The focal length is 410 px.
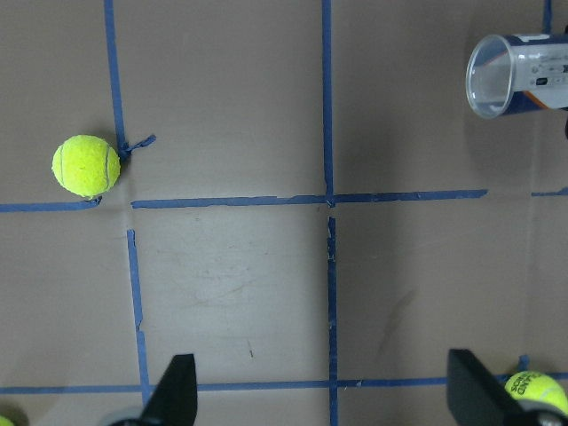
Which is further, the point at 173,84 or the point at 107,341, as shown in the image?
the point at 107,341

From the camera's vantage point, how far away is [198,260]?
1.644 ft

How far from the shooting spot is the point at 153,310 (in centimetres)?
51.2

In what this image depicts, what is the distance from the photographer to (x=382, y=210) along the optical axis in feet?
1.61

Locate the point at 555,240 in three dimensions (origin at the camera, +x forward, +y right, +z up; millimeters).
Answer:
(495, 324, -34)

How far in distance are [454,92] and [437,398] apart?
0.38 m

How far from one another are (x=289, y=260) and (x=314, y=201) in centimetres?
7.8

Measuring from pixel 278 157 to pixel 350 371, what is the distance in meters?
0.29

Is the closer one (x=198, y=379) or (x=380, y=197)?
(x=380, y=197)

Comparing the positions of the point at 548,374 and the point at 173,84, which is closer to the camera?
the point at 173,84

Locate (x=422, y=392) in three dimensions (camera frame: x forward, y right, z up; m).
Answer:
(0.530, 0.174, -0.233)

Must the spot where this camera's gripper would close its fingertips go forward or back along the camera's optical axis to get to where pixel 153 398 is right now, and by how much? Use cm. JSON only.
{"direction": "back", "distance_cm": 4.5}

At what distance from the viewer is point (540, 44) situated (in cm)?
35.8

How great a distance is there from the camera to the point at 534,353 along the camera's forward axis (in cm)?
52.0

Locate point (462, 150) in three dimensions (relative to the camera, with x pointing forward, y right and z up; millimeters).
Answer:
(478, 204, 72)

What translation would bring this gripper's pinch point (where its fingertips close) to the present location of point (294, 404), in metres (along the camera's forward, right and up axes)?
(0.372, -0.004, -0.191)

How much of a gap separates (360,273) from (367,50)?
0.855 ft

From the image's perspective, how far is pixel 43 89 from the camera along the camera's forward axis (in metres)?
0.47

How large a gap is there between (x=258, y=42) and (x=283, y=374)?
406 mm

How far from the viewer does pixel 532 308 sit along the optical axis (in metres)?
0.51

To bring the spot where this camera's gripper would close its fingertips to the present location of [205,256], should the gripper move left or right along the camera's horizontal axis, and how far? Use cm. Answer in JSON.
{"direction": "left", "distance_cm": 11.2}

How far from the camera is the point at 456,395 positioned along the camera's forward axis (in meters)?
0.14

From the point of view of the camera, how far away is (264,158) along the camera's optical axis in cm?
48.0

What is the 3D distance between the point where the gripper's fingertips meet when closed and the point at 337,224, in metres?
0.34

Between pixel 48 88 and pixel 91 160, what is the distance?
12.0cm
